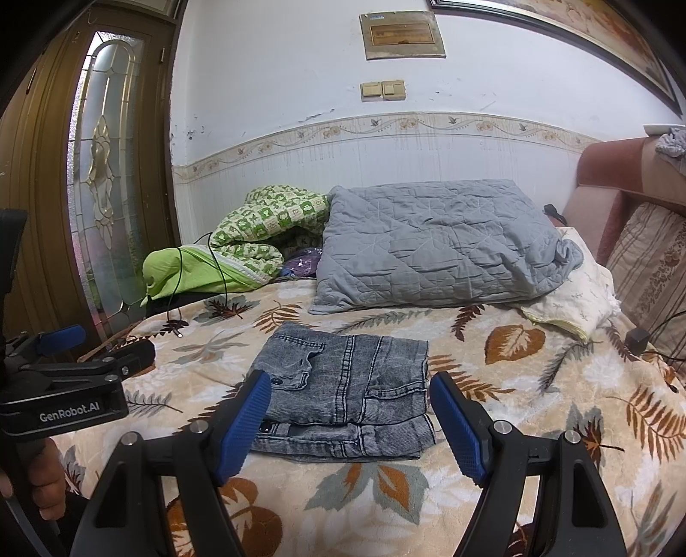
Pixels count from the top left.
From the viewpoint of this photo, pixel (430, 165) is 33.7 inches away.
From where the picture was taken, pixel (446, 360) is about 15.7 inches away.
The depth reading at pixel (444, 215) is 23.2 inches.
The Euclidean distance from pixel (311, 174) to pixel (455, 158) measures 22.3 inches.
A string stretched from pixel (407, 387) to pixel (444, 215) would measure 19.0 inches.
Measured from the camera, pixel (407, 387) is 10.0 inches away.
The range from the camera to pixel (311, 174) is 38.0 inches.
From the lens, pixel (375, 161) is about 35.3 inches away.
